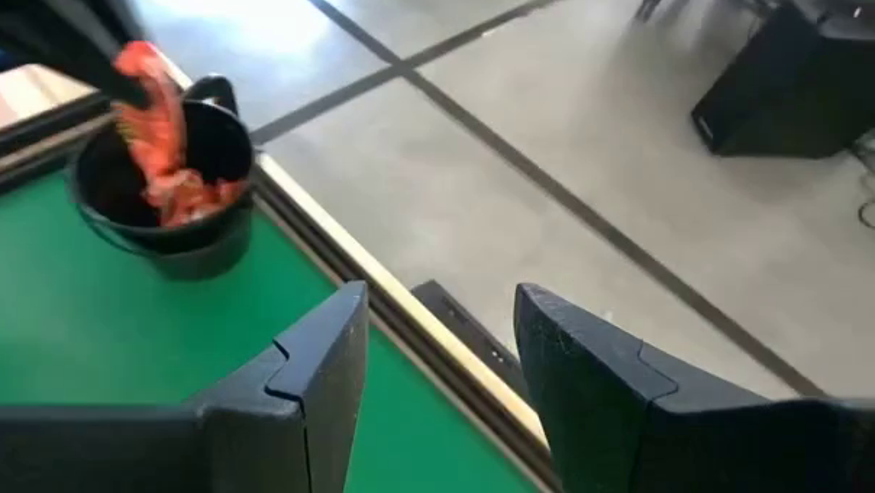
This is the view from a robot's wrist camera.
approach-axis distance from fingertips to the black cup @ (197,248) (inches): 10.8
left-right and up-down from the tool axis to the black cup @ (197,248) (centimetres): 19.1 left, then 10.1 down
